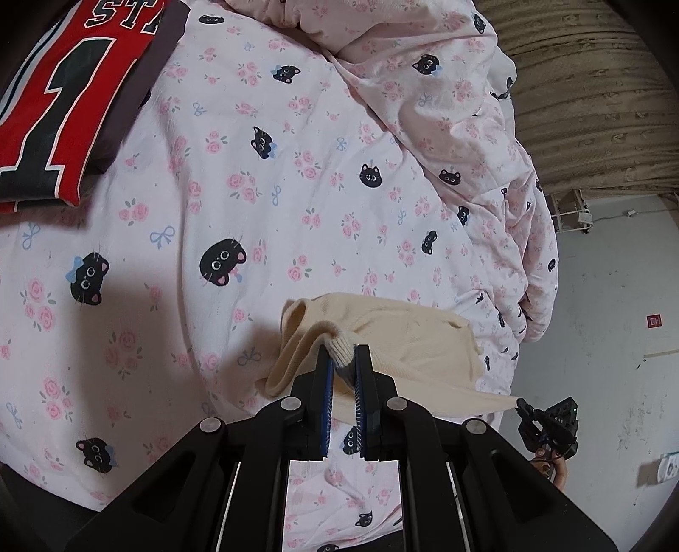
| true distance point 239,106 to point 296,135 | 0.067 m |
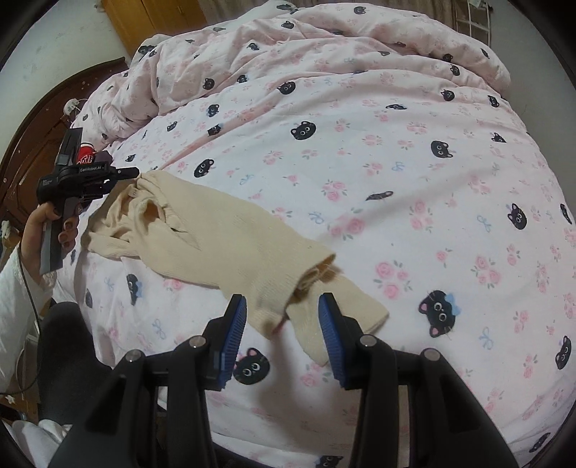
| true distance point 444,262 to point 137,139 | 0.736 m |
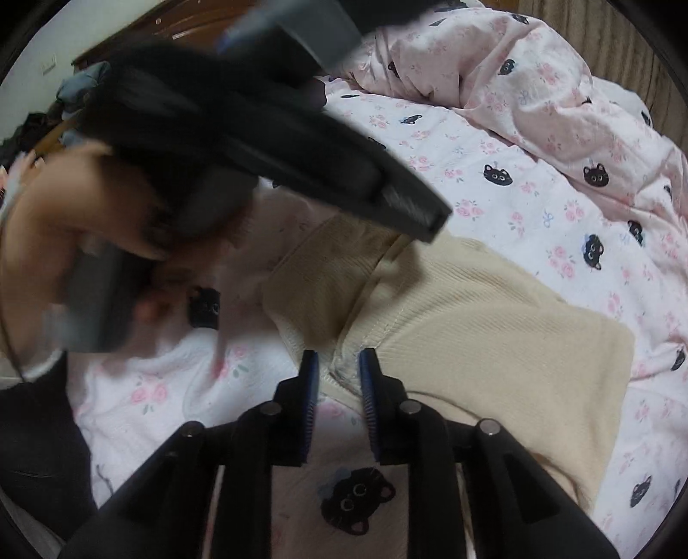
| true distance point 272,296 to point 344,410 | 0.068 m |
